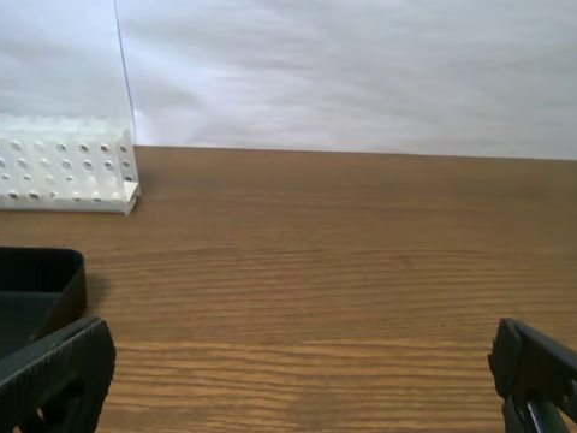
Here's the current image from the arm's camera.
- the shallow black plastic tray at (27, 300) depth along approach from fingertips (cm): 18
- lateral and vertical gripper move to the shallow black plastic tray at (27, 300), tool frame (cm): left: 23; down: 14
